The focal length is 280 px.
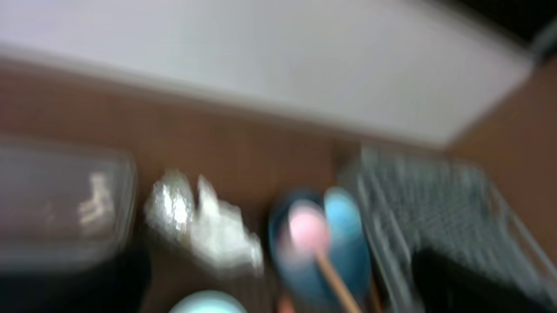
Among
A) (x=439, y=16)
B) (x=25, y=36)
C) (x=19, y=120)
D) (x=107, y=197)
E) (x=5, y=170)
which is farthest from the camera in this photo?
(x=439, y=16)

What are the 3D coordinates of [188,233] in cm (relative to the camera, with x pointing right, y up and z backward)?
(-14.3, -11.8, -43.8)

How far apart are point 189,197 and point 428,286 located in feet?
1.51

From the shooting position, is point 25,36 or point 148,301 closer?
point 148,301

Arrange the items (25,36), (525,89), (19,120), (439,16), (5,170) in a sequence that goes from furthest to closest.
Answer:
(525,89) > (439,16) > (25,36) > (19,120) > (5,170)

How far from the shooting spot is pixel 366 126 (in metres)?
0.90

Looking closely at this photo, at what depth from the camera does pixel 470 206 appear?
0.75 meters

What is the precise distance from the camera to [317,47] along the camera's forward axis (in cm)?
63.6

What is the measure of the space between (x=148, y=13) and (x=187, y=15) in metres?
0.07

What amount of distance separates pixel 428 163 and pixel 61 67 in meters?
0.89

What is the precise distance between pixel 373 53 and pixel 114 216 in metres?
0.64

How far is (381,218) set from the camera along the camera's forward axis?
0.57 meters

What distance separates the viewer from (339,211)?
0.52 metres

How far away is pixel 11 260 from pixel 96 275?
389 millimetres

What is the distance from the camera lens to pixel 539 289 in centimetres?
63.8

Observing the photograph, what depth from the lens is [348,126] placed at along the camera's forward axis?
878 millimetres

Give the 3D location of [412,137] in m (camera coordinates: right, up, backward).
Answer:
(0.468, 0.069, -1.004)

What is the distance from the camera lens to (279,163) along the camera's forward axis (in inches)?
25.96

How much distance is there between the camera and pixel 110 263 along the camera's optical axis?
0.08 meters

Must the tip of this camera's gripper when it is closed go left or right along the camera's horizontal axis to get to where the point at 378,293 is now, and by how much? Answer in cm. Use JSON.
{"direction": "right", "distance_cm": 18.4}

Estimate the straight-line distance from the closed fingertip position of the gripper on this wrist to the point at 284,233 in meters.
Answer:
0.38

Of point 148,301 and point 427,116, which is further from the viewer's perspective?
point 427,116

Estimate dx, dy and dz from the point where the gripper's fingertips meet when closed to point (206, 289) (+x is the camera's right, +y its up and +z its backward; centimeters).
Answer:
(-10.8, -16.1, -32.0)

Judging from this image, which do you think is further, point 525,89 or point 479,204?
point 525,89

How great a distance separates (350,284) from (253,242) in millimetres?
184

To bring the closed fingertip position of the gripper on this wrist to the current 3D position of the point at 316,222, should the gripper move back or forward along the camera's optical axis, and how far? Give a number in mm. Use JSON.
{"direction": "forward", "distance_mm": 380}

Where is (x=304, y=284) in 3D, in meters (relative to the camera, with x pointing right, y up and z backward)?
(0.040, -0.218, -0.481)
